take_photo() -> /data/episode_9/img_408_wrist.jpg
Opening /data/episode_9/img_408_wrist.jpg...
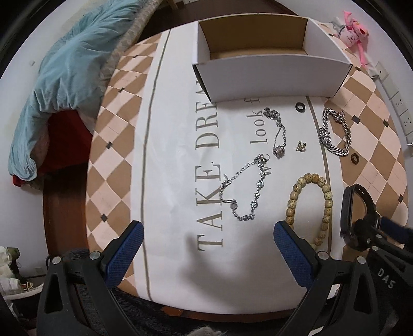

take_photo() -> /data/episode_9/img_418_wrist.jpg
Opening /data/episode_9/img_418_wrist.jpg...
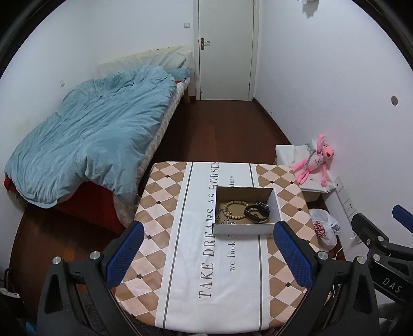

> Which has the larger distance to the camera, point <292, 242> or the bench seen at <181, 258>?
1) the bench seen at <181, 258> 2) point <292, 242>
1)
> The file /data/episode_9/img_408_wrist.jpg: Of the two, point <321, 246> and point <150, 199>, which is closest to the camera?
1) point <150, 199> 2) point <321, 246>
2)
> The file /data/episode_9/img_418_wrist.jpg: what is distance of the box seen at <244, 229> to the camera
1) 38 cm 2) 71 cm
1)
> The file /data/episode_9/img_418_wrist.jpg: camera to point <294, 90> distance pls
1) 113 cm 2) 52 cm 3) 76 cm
1)
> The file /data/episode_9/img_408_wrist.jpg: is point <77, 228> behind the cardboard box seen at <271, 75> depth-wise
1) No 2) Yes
2)
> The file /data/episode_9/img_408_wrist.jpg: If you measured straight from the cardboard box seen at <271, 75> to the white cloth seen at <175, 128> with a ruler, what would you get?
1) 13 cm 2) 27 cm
1)
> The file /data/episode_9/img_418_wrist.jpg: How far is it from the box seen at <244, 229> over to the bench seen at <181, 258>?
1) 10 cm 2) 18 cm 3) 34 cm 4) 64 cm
2)
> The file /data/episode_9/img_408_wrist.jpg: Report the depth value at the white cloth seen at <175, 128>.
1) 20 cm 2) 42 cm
1)
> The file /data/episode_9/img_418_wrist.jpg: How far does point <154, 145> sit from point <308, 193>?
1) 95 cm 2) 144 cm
1)
